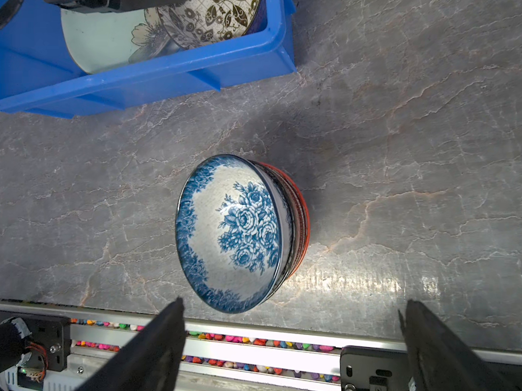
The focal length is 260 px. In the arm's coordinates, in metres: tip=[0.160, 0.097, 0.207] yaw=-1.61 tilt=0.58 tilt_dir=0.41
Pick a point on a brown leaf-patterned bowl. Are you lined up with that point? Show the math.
Brown leaf-patterned bowl: at (220, 13)
Going straight down, the gripper lands at: (341, 227)
Error right in the picture ≈ -0.122 m
Error up in the picture ≈ 0.218 m
Picture right, in the arm's axes = (cos(yaw), sin(yaw)) = (cos(-1.61), sin(-1.61)) = (-0.039, -0.999)
Picture up, in the arm's axes = (-sin(yaw), cos(yaw)) = (0.999, -0.039)
Move = error right × picture right + error up × picture up = -0.122 × (-0.039, -0.999) + 0.218 × (0.999, -0.039) = (0.223, 0.113) m
Target = tip + move = (0.160, 0.097) + (0.223, 0.113) = (0.383, 0.210) m
Distance to move = √(0.223² + 0.113²) = 0.250 m
Lined up (within 0.02 m)? 0.250 ≥ 0.02, so no
